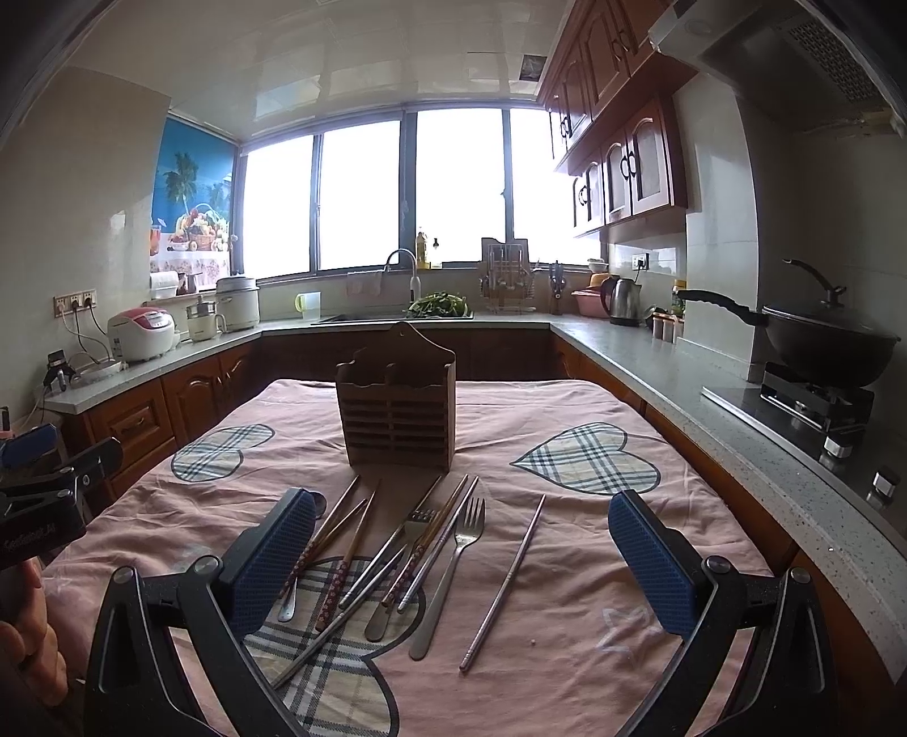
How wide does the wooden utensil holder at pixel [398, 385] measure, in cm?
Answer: 15.0cm
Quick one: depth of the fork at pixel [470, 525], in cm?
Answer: 33.3cm
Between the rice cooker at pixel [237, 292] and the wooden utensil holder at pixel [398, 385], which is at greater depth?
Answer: the rice cooker
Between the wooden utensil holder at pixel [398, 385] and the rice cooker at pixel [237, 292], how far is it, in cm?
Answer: 166.9cm
